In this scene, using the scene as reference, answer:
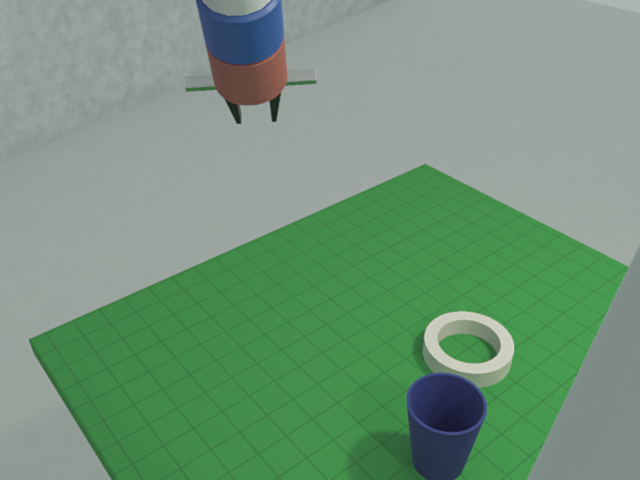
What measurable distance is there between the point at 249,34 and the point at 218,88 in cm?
8.2

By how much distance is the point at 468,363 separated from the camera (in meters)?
0.762

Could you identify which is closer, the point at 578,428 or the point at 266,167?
the point at 578,428

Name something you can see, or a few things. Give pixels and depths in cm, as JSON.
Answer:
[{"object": "cup", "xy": [445, 413], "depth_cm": 68.2}]

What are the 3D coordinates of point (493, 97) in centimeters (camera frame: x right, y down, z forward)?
(96.4, -79.2, 363.2)

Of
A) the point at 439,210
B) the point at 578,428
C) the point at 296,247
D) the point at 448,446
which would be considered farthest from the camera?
the point at 439,210

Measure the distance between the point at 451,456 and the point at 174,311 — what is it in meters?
0.424

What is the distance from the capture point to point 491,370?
75.2cm

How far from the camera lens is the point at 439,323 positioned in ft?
2.684

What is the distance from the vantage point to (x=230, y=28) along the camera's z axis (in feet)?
1.644

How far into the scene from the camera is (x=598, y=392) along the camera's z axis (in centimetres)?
19.4

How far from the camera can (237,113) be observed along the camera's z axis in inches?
24.50

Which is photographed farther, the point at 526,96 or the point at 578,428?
the point at 526,96

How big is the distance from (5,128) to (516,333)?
2.874 meters

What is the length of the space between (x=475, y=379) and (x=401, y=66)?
3.525m

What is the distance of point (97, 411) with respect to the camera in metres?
0.741

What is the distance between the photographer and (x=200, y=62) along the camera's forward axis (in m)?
3.865

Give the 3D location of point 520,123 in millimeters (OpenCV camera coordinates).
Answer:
(1030, -598, 3357)
